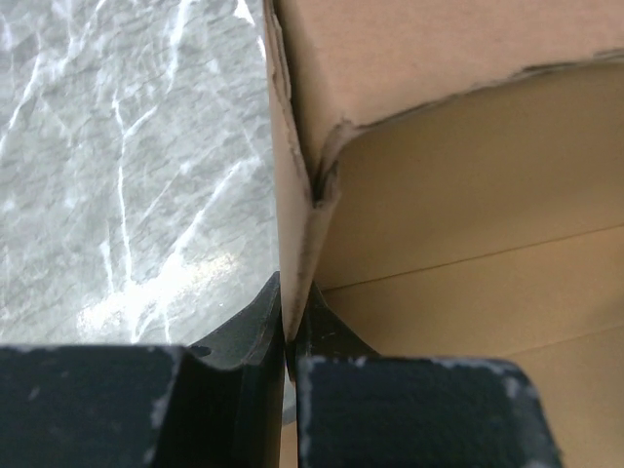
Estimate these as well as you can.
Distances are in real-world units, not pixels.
A straight line from point [197, 14] to point [505, 376] would be 12.0 inches long.
The image puts point [505, 376] at a depth of 1.3 inches.
In the comparison between point [197, 14] and point [553, 280], the closer to the camera is point [553, 280].
The camera is separated from point [385, 265] by 8.6 inches.
In this image, the depth of point [512, 290] is roughly 8.9 inches.
The vector from point [385, 265] to point [512, 290] has a length of 3.1 inches.
Along the camera's viewing axis, point [462, 262] is 9.1 inches out.
From where the picture was taken, point [72, 275] is about 9.3 inches away.
